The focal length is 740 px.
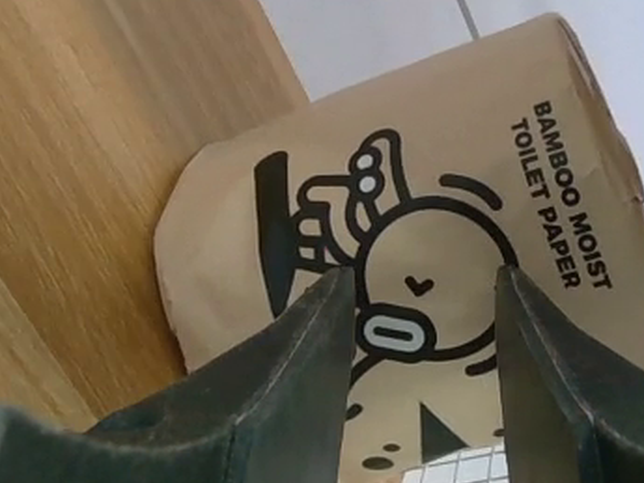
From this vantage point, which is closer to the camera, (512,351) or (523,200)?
(512,351)

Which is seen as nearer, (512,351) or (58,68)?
(512,351)

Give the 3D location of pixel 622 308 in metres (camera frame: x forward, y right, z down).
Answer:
(0.143, 0.061, 0.014)

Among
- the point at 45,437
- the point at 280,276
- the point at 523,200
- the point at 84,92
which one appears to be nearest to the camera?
the point at 45,437

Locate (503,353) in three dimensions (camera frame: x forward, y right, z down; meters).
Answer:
(0.127, 0.032, 0.020)

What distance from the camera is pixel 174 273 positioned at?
0.18 m

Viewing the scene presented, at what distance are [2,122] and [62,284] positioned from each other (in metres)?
0.04

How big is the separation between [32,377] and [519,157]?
0.335ft

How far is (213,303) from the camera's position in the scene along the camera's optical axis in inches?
6.82

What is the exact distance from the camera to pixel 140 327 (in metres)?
0.18

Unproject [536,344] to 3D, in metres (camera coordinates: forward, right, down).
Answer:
(0.098, 0.029, 0.014)

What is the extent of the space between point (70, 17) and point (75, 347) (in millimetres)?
83

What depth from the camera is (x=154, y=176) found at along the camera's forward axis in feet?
0.65

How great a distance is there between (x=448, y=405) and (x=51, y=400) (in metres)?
0.08

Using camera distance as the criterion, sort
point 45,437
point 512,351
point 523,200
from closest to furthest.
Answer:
1. point 45,437
2. point 512,351
3. point 523,200

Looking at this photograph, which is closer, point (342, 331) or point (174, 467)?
point (174, 467)

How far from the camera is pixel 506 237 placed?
0.14 meters

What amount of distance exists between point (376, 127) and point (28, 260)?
76 millimetres

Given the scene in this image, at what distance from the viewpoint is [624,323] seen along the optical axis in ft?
0.47

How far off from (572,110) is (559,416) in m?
0.08

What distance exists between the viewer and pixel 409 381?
14.4 centimetres

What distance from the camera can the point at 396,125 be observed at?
0.514 feet

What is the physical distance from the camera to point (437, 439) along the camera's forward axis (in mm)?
147
